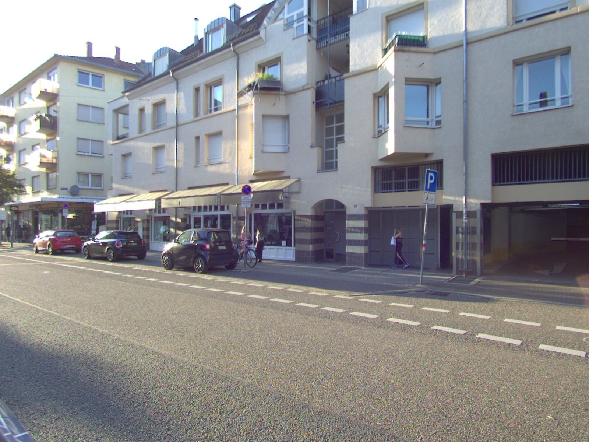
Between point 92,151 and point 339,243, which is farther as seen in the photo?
point 92,151

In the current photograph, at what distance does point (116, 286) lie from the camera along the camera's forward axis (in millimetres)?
9528

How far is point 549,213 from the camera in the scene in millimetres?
21032

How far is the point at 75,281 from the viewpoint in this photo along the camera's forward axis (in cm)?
1002

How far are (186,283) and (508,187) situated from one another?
33.1 feet

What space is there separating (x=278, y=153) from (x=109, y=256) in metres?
9.09

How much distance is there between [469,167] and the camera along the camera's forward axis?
1199 centimetres

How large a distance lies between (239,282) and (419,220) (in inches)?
297

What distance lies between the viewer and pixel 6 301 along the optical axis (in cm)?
711

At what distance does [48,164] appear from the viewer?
104 feet

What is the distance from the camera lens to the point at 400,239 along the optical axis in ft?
45.8

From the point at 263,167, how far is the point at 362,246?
5.59 metres

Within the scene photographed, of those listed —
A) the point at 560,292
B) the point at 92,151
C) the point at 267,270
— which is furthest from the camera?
the point at 92,151

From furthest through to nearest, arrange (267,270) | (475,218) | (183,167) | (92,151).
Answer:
(92,151), (183,167), (267,270), (475,218)

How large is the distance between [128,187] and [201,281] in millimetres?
16619

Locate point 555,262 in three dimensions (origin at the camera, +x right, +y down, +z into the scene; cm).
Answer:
(1103, 169, 1594)

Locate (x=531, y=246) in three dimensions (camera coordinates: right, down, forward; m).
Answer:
(12.48, 1.30, 19.78)

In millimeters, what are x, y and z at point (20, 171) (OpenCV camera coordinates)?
(-29126, -5165, 38103)

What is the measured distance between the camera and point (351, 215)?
14.5 meters

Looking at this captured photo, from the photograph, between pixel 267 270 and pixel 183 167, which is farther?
pixel 183 167

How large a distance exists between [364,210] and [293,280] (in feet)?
14.7

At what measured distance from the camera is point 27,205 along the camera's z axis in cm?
3425

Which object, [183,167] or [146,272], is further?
[183,167]
